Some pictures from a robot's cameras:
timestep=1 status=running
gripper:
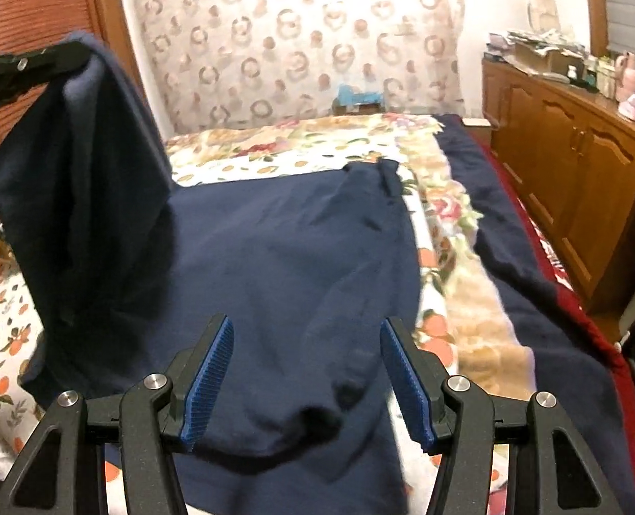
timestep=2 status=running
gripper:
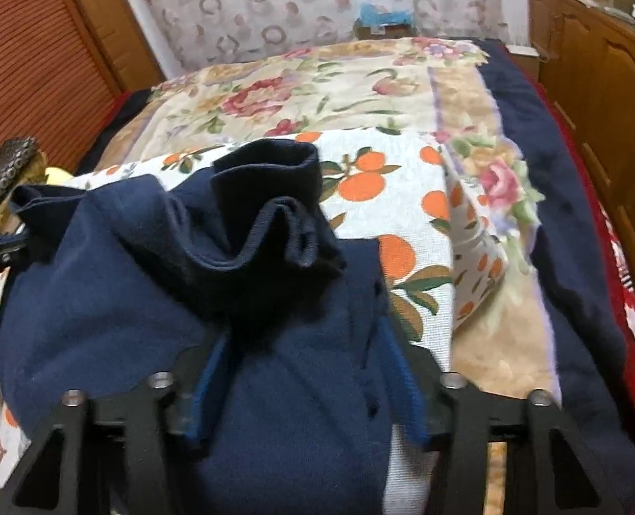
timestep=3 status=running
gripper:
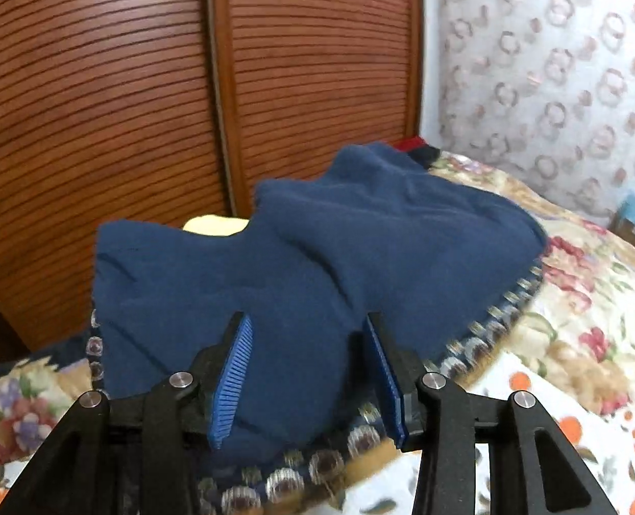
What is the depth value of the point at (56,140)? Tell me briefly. Somewhere near 389 millimeters.
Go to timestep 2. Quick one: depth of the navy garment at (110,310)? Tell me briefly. 103 millimeters, roughly.
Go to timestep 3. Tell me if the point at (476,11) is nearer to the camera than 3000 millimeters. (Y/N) Y.
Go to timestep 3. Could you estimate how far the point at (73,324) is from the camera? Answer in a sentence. Its depth is about 560 millimeters.
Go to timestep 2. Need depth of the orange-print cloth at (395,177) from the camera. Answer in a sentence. It's about 175 millimeters away.
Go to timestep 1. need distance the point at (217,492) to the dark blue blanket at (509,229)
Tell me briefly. approx 762 millimeters
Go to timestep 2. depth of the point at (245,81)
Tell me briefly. Somewhere near 1048 millimeters.
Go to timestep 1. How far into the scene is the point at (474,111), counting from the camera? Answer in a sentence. It's roughly 1878 millimeters from the lens.
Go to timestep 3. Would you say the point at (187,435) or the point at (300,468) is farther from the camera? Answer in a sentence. The point at (300,468) is the farther one.
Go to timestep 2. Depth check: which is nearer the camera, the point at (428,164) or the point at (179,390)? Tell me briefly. Closer: the point at (179,390)
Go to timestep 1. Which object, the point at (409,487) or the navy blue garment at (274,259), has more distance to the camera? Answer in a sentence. It would be the navy blue garment at (274,259).
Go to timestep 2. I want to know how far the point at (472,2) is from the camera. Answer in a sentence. I'd say 1150 millimeters.
